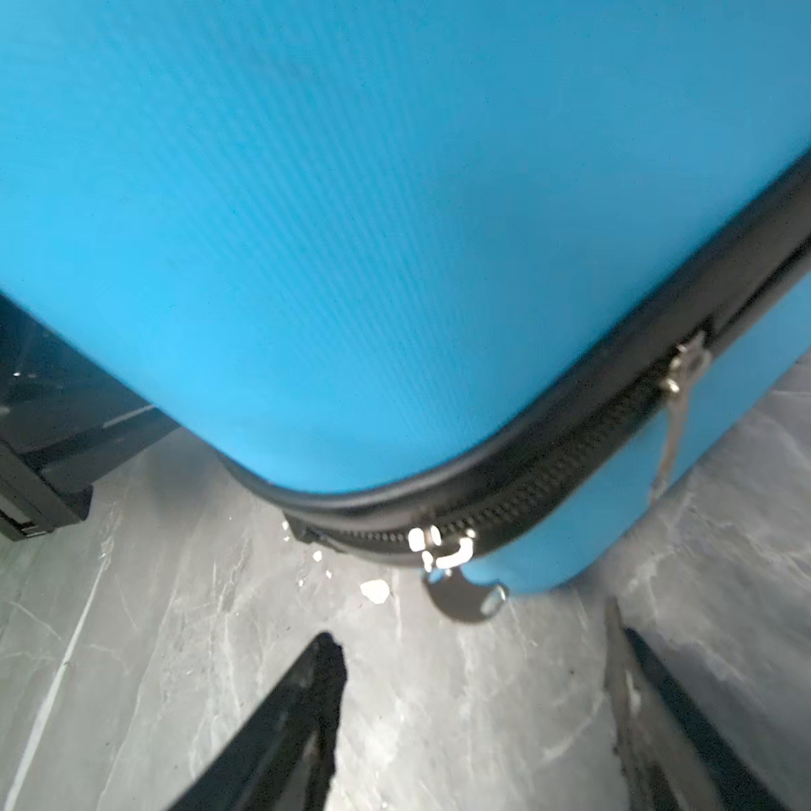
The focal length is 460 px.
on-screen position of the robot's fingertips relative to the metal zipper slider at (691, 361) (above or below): Below.
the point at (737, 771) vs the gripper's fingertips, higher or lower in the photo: Lower.
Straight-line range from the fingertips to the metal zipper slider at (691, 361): 7.3 cm.
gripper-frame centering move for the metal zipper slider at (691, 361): 4.7 cm right / 5.1 cm up.
